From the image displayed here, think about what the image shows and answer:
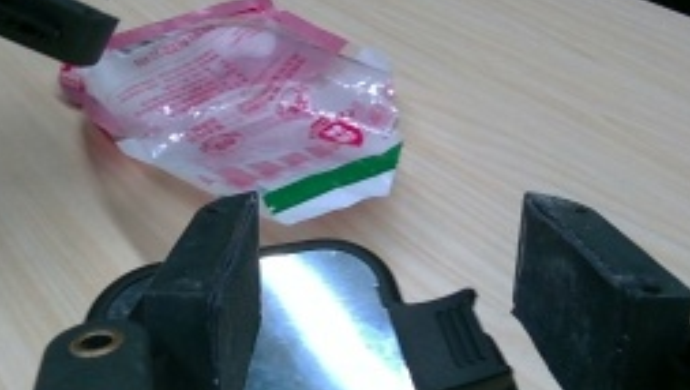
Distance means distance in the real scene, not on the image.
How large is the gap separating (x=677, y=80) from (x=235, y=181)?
0.995 feet

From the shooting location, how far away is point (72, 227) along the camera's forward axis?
0.270 m

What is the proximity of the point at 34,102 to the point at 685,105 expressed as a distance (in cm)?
38.6

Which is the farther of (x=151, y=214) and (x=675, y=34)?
(x=675, y=34)

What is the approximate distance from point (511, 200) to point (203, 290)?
0.802 ft

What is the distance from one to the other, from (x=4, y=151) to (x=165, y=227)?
0.356ft

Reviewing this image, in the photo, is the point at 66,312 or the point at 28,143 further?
the point at 28,143

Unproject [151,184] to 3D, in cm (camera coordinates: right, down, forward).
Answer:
(-9.6, -0.5, 29.3)

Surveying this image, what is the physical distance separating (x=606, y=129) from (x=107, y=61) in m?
0.280

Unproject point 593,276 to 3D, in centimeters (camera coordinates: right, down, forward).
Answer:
(3.2, 1.1, 7.8)

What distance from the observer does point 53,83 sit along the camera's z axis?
354 mm

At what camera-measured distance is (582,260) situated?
81 mm

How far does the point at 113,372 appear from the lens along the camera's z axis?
6.2 cm

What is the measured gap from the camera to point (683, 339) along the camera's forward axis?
0.233 ft

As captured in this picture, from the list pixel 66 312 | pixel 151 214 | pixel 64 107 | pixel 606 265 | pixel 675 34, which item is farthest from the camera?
pixel 675 34

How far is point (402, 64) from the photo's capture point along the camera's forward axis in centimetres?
38.3

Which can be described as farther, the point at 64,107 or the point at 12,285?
the point at 64,107

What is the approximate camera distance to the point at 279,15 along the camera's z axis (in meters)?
0.401

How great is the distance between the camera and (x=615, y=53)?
0.403 meters

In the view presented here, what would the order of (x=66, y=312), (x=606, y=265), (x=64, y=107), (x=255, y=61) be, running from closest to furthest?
(x=606, y=265)
(x=66, y=312)
(x=255, y=61)
(x=64, y=107)

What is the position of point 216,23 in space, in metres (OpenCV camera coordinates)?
(-0.073, -0.098, 0.337)

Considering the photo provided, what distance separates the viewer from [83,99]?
32.6 centimetres

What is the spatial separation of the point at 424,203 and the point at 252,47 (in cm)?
12.3
